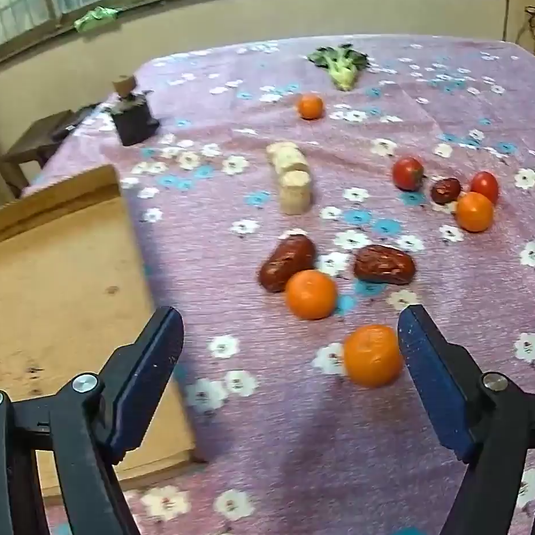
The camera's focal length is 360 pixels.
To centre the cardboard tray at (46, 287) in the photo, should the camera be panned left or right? left
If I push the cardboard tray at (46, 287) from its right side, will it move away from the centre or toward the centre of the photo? away from the centre
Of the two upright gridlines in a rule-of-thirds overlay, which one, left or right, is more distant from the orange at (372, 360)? left
